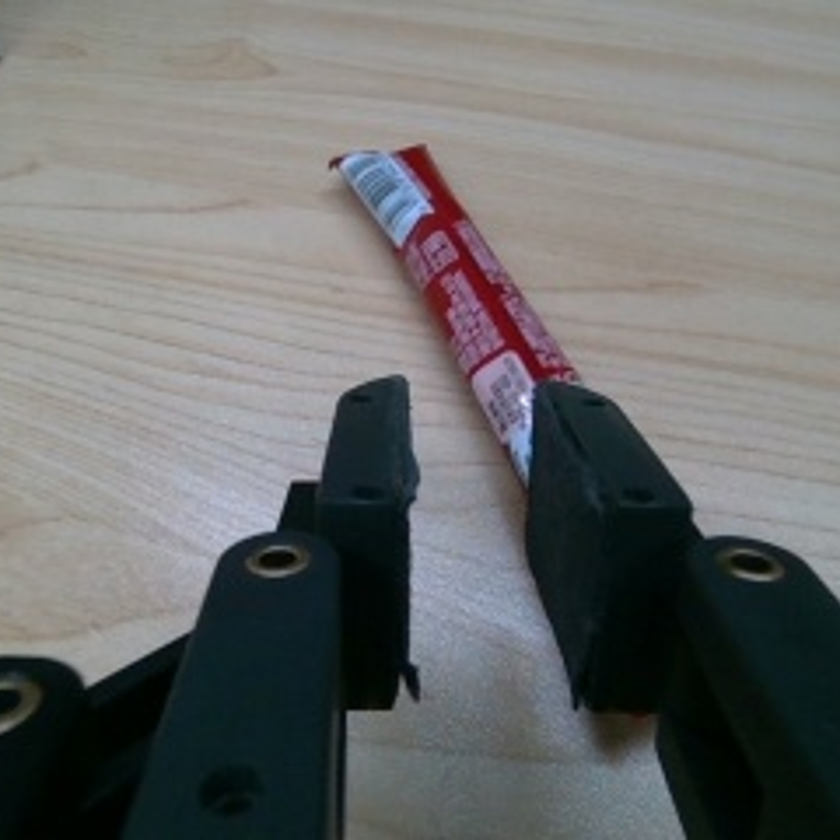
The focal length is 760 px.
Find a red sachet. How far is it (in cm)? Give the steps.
Location: (449, 278)
Edge pixels: (437, 314), (506, 272)
Apparent span = sqrt((506 - 437)^2 + (314 - 272)^2) = 81 px
Actual span: about 1.7 cm
Distance = focal length * actual span / apparent span = 760 * 1.7 / 81 = 16.0 cm
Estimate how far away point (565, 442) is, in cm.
8.8
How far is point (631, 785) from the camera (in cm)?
11.4
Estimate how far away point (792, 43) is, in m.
0.239
